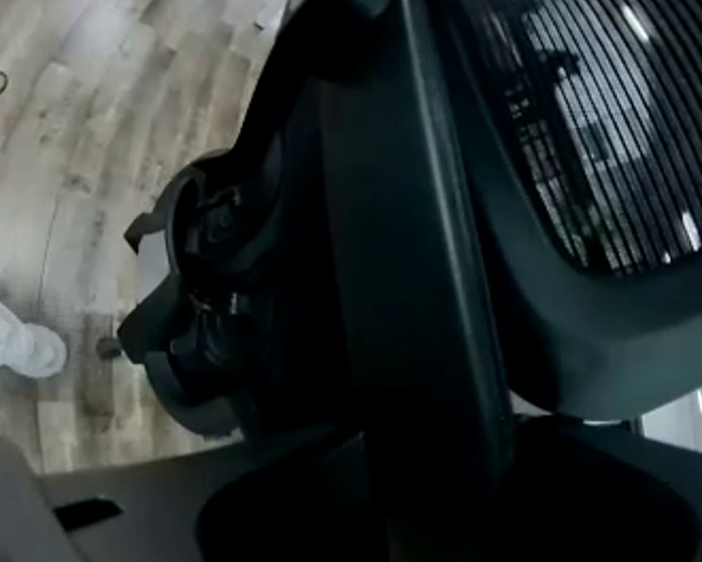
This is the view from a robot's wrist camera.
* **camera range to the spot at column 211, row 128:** 45.2 inches.
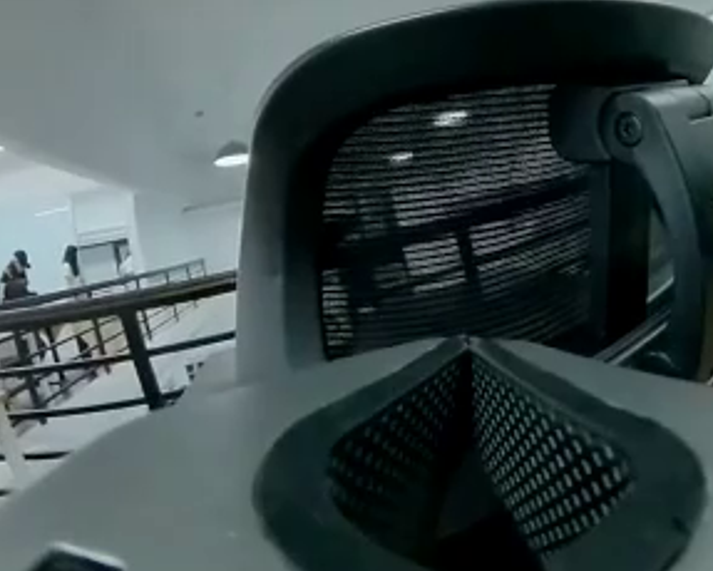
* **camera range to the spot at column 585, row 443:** 2.6 inches.
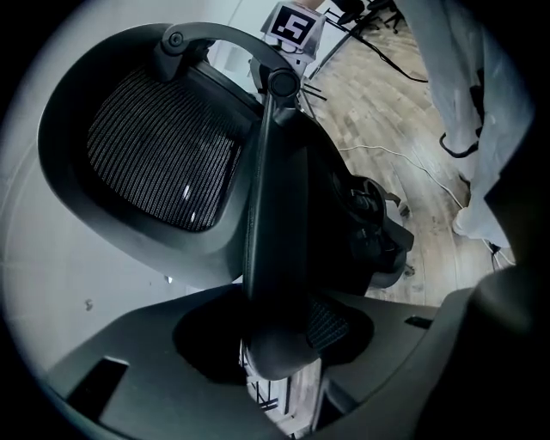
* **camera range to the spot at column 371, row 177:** 35.7 inches.
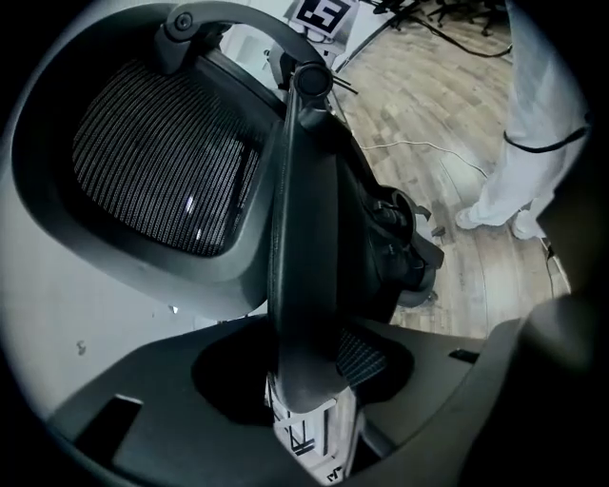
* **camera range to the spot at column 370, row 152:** 46.6 inches.
